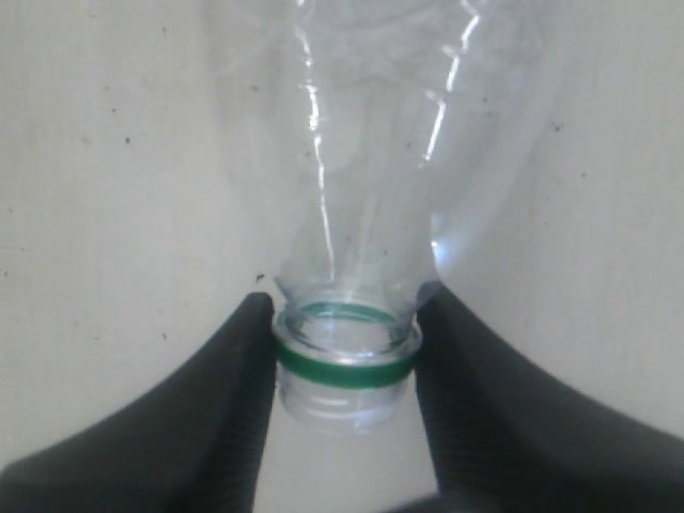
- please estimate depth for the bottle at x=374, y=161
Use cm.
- 13.7 cm
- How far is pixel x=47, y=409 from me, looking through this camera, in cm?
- 19.0 cm
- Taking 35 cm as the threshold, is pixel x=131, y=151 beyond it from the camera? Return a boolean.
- false
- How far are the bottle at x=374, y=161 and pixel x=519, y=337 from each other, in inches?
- 2.3 in
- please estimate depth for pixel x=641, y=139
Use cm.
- 11.8 cm
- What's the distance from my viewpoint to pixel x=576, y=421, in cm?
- 7.0 cm
